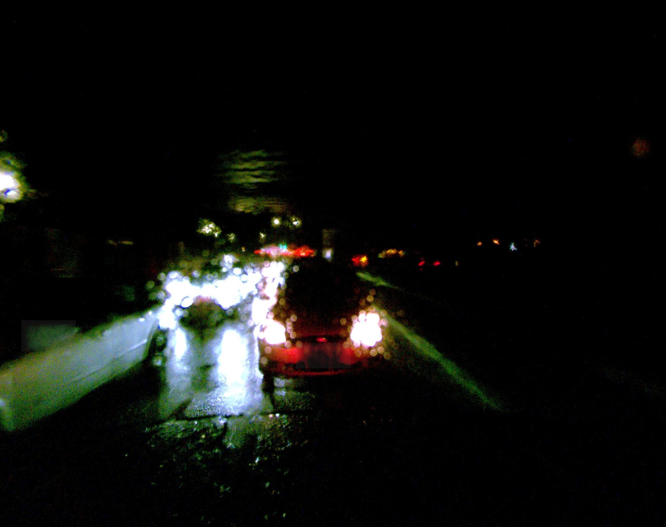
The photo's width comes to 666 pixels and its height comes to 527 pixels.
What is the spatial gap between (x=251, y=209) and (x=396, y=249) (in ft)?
179

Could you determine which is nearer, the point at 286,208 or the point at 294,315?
the point at 294,315

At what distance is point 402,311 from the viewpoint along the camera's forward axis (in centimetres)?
817

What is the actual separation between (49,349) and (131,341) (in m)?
1.26

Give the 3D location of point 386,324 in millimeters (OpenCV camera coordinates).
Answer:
(1232, 1402, 6925)

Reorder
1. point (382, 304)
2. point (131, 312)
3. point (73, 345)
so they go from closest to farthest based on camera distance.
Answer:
point (73, 345) → point (131, 312) → point (382, 304)

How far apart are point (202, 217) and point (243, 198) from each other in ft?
28.2

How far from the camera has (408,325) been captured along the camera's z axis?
6.51 meters

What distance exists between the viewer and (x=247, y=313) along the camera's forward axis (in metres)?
9.12

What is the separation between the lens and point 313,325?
378 cm

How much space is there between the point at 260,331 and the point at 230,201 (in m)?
15.4

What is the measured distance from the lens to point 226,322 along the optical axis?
8016 mm

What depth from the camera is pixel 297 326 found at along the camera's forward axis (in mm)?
3753

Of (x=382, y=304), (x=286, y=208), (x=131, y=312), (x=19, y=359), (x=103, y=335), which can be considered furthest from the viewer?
(x=286, y=208)

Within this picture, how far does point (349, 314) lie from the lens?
165 inches

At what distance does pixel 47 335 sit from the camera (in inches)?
96.1

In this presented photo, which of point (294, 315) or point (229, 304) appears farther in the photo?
point (229, 304)

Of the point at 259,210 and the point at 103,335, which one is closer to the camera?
the point at 103,335

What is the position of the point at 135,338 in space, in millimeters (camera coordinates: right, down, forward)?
(-2562, 958, 3731)

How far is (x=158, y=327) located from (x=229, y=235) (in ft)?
240

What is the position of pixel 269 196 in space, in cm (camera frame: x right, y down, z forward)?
(-356, -370, 1620)

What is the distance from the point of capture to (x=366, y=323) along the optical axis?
13.0 feet

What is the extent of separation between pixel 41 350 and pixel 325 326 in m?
2.73
